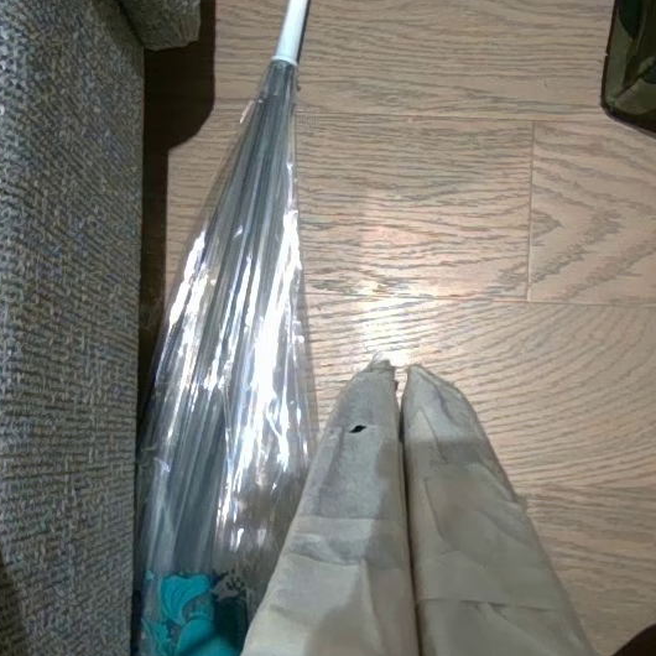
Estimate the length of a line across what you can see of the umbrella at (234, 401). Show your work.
Real size ~ 10.9 cm
Endpoints: (151, 397), (309, 405)
Size in the image = sqrt((309 - 151)**2 + (405 - 397)**2) = 158 px
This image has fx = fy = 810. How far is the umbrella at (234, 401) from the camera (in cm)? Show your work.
Depth = focal length * real size / size in the image = 810 * 10.9 / 158 = 55.9 cm
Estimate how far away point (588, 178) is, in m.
0.587
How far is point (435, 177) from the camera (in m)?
0.591
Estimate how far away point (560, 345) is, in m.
0.590
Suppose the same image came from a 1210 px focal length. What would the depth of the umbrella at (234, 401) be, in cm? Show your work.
Depth = focal length * real size / size in the image = 1210 * 10.9 / 158 = 83.5 cm
